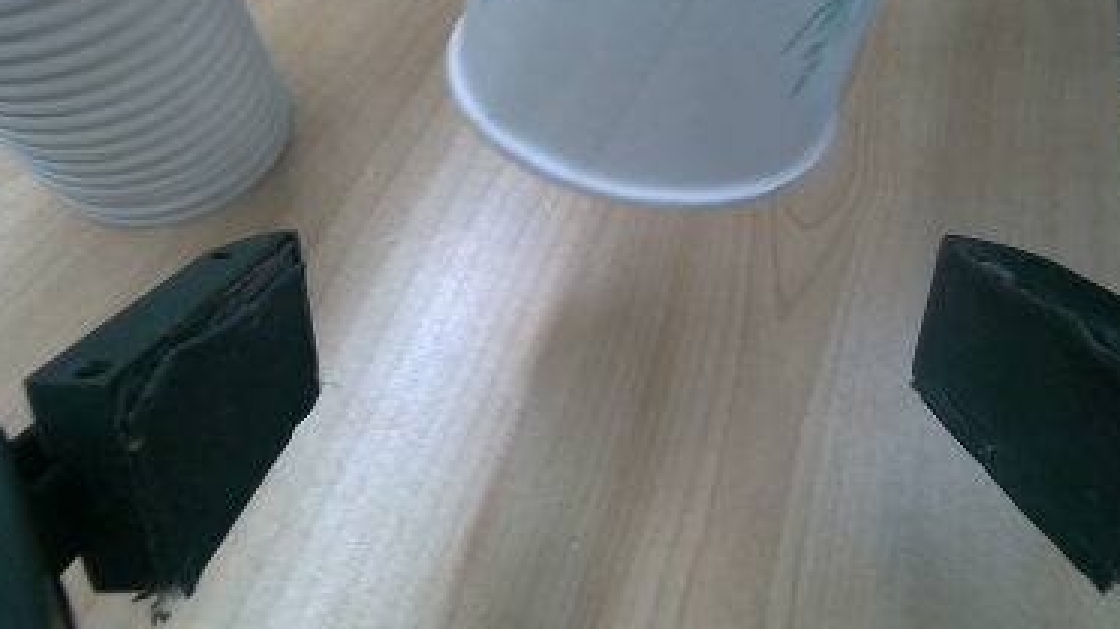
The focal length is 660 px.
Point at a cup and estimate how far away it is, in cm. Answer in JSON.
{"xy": [666, 34], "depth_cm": 8.7}
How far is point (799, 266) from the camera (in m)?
0.190
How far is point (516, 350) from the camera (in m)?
0.174
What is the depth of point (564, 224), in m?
0.194
